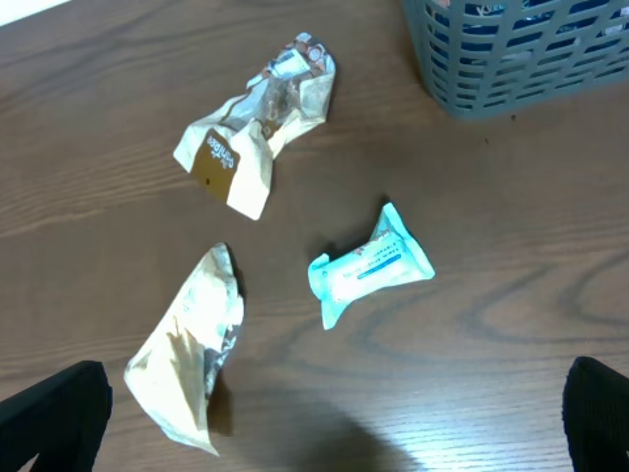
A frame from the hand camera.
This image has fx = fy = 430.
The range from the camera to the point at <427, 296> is 17 inches.
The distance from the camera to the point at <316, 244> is 19 inches.
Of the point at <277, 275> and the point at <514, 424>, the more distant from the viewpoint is the point at <277, 275>.
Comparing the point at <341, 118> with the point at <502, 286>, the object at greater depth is the point at <341, 118>.
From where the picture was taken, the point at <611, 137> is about 17 inches away.
